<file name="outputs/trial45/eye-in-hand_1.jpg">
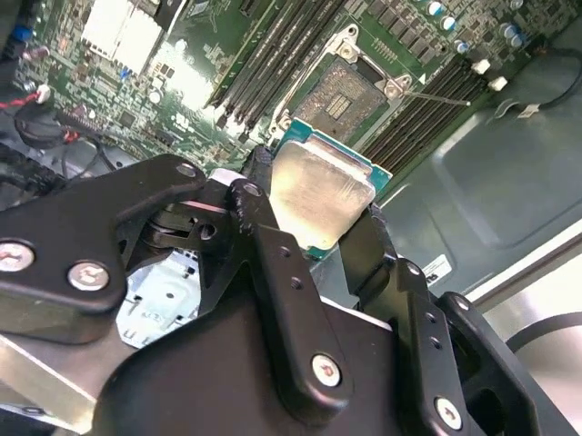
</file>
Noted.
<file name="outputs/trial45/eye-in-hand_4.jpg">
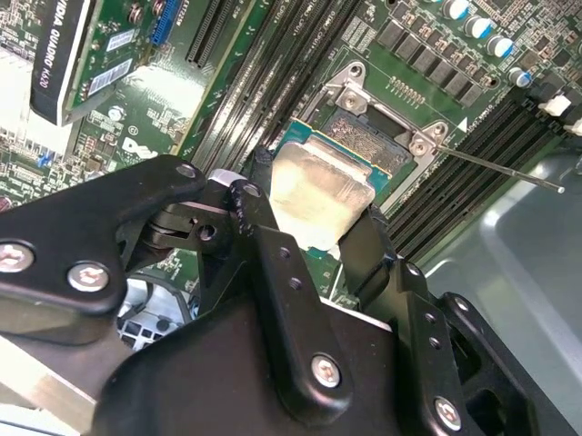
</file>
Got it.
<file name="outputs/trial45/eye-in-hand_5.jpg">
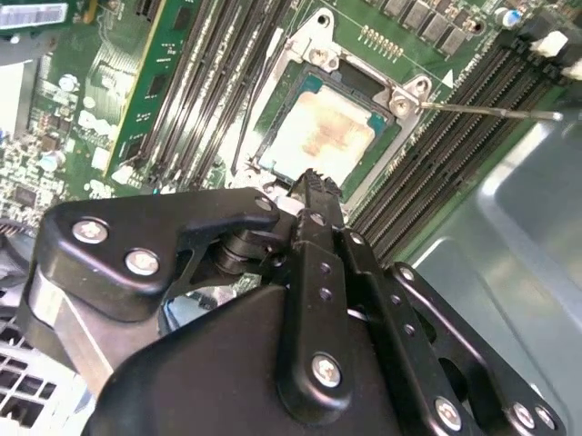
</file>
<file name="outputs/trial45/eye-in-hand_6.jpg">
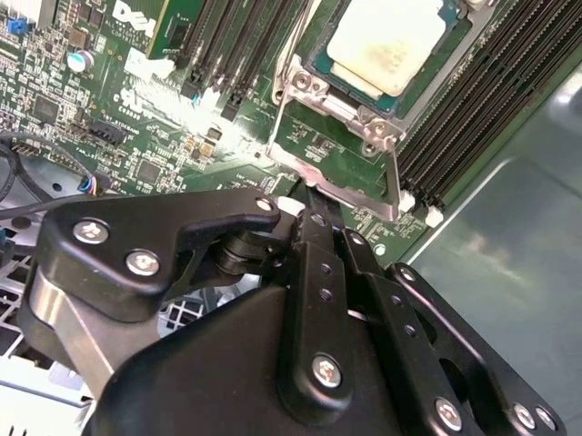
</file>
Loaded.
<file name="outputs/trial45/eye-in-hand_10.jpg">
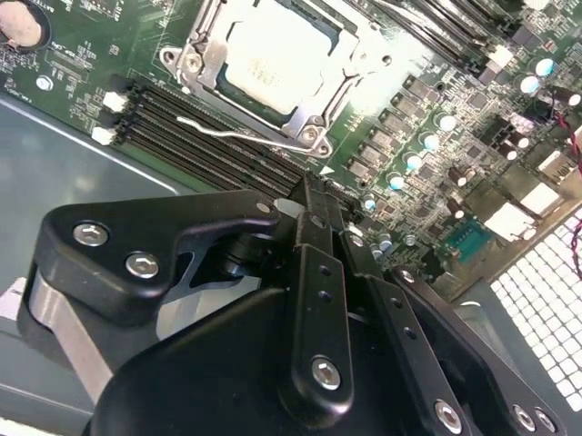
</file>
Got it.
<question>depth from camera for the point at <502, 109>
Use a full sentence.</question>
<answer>As far as I can tell, the point at <502, 109> is 19.0 cm from the camera.</answer>
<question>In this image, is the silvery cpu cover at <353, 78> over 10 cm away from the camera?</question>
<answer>yes</answer>
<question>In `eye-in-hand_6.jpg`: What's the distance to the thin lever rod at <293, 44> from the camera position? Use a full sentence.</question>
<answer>The distance between the lens and the thin lever rod at <293, 44> is 16.7 cm.</answer>
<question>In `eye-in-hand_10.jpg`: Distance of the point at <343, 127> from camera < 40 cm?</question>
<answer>yes</answer>
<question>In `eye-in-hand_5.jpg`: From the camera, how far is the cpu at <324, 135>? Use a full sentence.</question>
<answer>The estimated depth of the cpu at <324, 135> from the camera is 17.6 cm.</answer>
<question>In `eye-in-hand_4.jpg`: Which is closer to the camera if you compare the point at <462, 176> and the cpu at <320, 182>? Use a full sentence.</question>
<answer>Of the point at <462, 176> and the cpu at <320, 182>, the shallower in depth is the cpu at <320, 182>.</answer>
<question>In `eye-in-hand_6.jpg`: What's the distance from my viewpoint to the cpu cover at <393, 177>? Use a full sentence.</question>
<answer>The z-distance from the camera to the cpu cover at <393, 177> is 19.3 cm.</answer>
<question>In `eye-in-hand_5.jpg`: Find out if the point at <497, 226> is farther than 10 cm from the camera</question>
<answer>yes</answer>
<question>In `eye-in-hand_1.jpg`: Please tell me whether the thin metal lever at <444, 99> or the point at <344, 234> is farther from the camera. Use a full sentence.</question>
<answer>Between the thin metal lever at <444, 99> and the point at <344, 234>, the greater distance from the camera belongs to the thin metal lever at <444, 99>.</answer>
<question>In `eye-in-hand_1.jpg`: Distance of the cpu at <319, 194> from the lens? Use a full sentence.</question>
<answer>The range from the camera to the cpu at <319, 194> is 14.2 cm.</answer>
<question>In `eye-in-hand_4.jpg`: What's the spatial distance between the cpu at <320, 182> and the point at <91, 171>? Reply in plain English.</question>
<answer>Straight-line distance, the cpu at <320, 182> to the point at <91, 171>: 14.3 cm.</answer>
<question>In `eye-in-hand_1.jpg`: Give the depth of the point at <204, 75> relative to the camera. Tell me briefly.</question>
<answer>The depth at the point at <204, 75> is 27.5 cm.</answer>
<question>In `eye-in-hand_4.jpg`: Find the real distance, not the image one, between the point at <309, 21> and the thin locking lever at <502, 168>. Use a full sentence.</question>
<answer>As the crow flies, the point at <309, 21> to the thin locking lever at <502, 168> is 10.5 cm.</answer>
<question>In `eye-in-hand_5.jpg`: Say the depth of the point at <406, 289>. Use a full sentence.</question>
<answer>The point at <406, 289> lies at roughly 11.0 cm from the camera.</answer>
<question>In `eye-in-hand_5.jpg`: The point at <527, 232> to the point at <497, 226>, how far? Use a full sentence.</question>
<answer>The estimated distance from the point at <497, 226> to the point at <527, 232> is 1.7 cm.</answer>
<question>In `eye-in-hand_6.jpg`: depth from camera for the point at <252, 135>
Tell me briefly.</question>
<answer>The depth of the point at <252, 135> is 19.3 cm.</answer>
